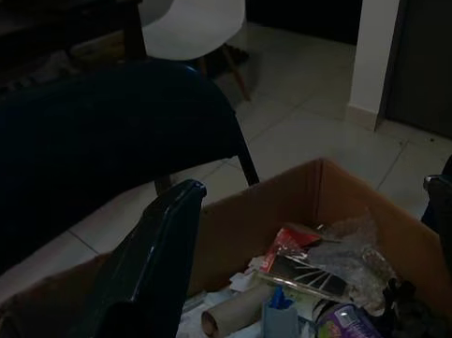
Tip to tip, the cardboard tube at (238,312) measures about 0.093 m.
